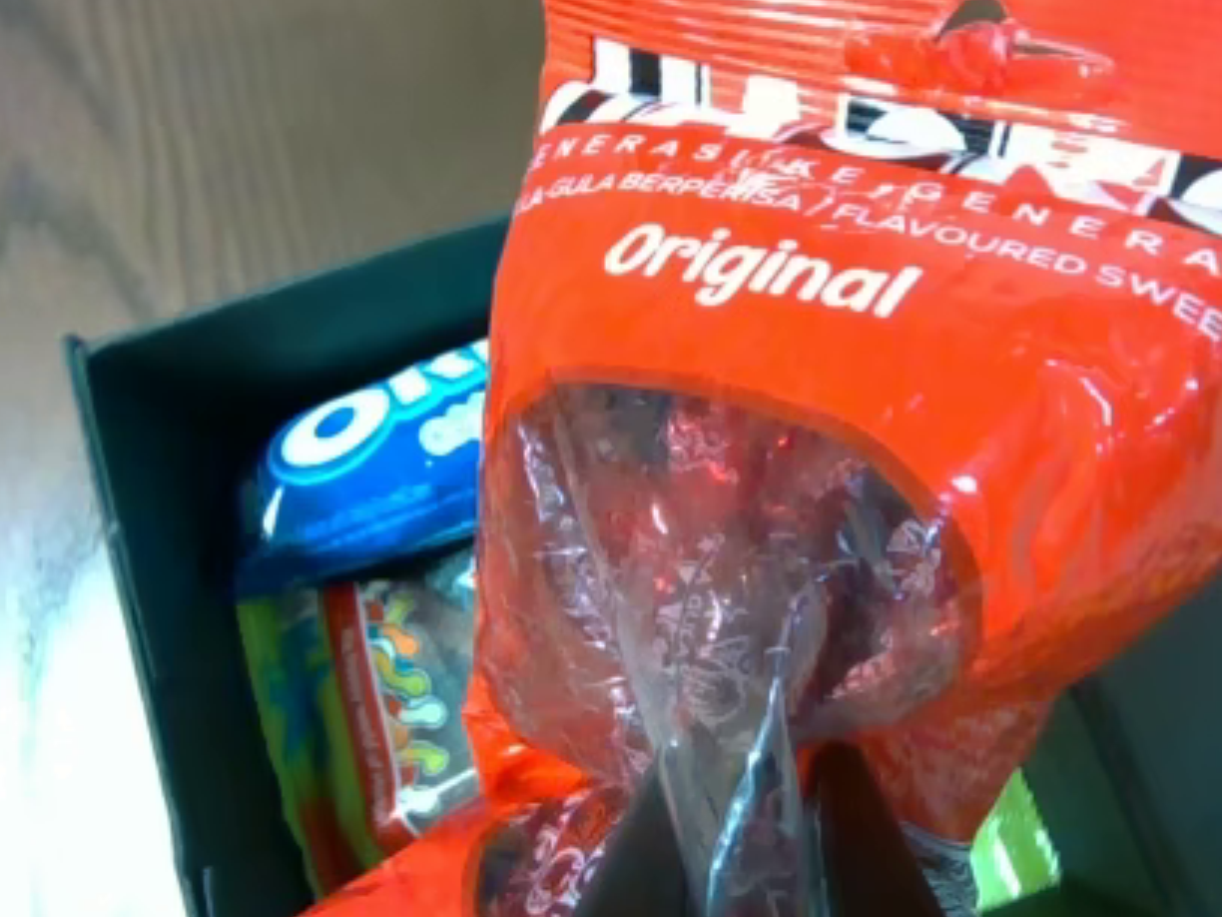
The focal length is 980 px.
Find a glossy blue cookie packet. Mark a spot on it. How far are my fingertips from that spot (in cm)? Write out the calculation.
Where the fingertips would meet: at (737, 825), depth: about 9.5 cm
Glossy blue cookie packet: at (360, 489), depth: about 24.6 cm
Forward = object depth - fingertip depth = 24.6 - 9.5 = 15.1 cm
Right of the fingertips: about -9.6 cm
Down from the fingertips: about -2.9 cm
Distance = sqrt(forward^2 + right^2 + down^2) = sqrt(15.1^2 + (-9.6)^2 + (-2.9)^2) = 18.1 cm
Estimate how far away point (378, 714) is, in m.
0.25
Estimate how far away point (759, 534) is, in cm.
9.5
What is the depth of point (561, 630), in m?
0.10
